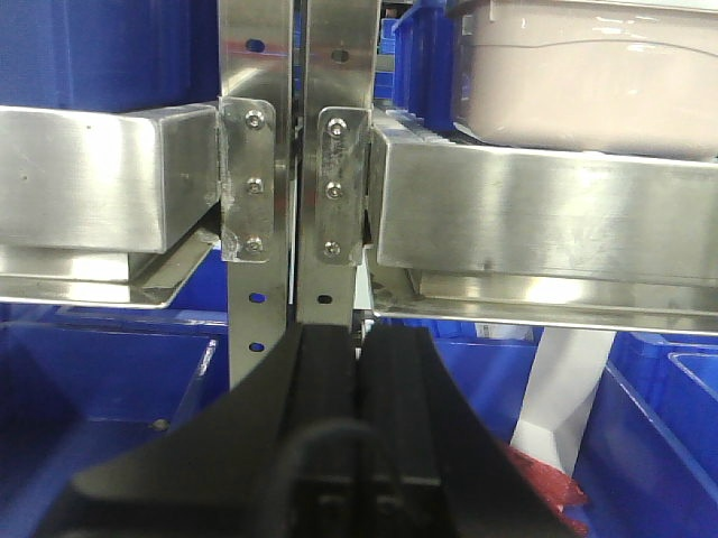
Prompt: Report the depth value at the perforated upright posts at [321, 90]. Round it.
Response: approximately 38 centimeters

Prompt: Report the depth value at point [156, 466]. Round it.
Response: approximately 6 centimeters

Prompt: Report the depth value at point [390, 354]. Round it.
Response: approximately 10 centimeters

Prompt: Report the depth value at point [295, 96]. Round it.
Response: approximately 38 centimeters

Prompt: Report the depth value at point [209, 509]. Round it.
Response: approximately 6 centimeters

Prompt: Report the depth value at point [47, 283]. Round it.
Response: approximately 31 centimeters

